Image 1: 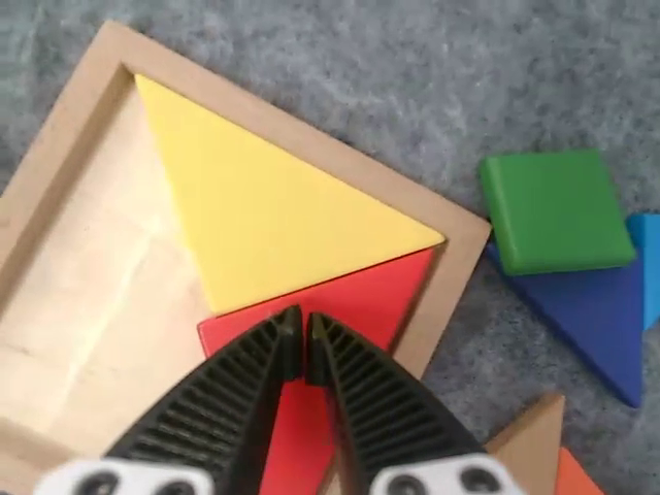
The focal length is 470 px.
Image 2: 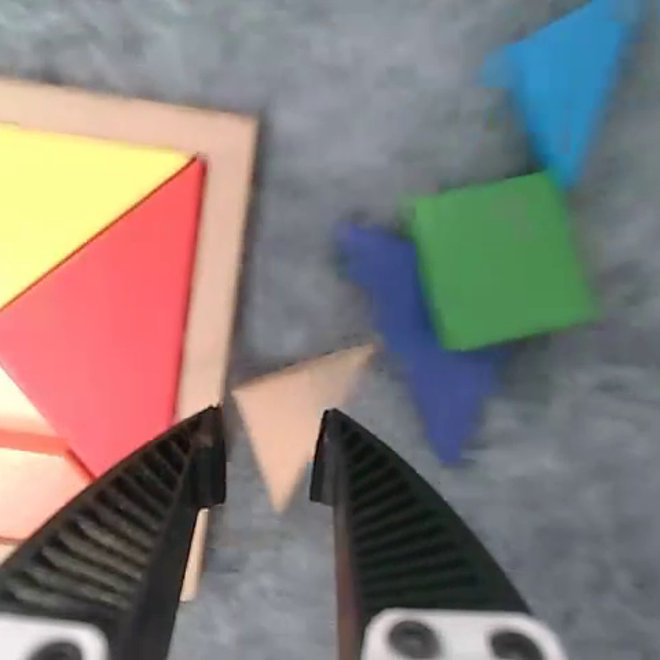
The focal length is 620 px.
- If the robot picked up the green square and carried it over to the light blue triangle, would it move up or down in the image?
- up
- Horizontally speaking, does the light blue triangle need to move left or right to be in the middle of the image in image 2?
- left
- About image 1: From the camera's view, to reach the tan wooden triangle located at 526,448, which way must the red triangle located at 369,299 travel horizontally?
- right
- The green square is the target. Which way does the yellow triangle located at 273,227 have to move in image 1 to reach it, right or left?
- right
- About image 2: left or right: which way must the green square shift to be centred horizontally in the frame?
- left
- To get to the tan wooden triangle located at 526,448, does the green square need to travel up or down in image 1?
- down
